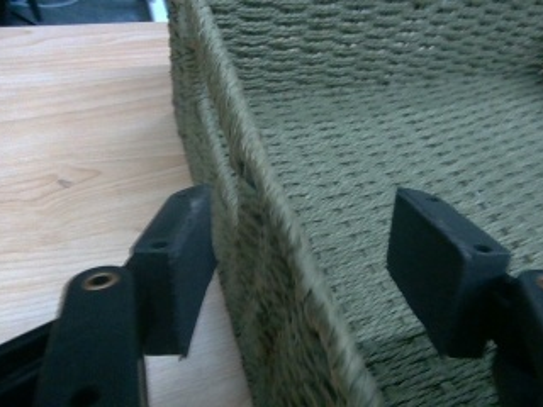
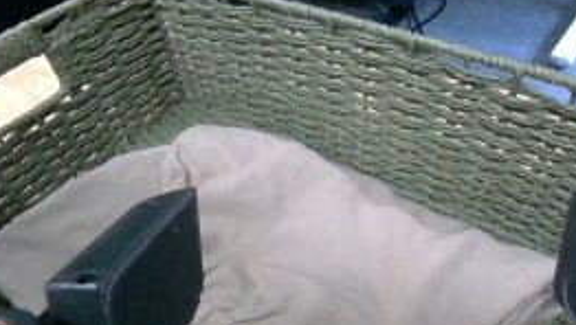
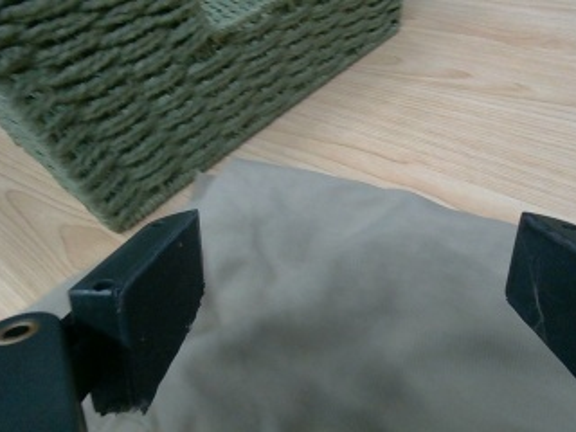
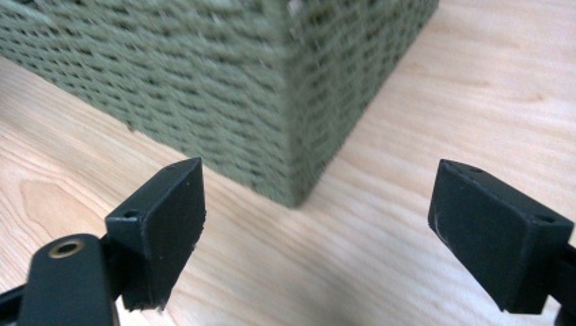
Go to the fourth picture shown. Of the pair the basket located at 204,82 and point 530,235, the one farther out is the basket located at 204,82.
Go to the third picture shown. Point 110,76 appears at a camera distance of 17 cm.
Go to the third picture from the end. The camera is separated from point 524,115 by 23 cm.
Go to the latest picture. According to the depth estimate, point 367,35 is 14 cm from the camera.
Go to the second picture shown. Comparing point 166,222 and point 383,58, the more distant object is point 383,58.
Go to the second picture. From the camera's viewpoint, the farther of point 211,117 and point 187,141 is point 211,117.
